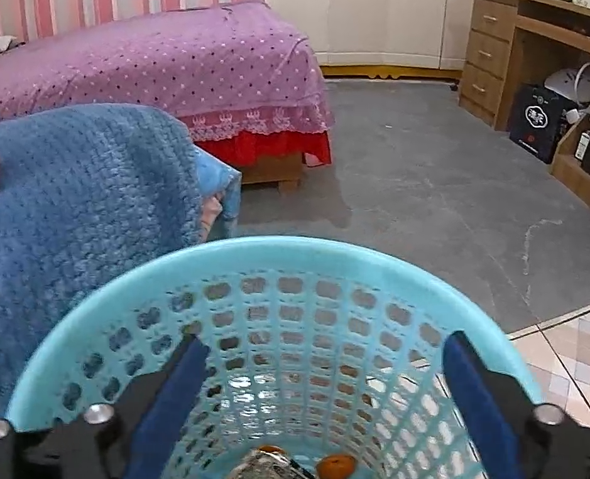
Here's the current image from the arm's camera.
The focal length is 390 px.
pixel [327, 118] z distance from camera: 100.4 cm.
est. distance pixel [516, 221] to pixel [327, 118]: 68.4 cm.
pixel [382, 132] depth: 164.0 cm.
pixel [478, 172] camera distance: 135.6 cm.
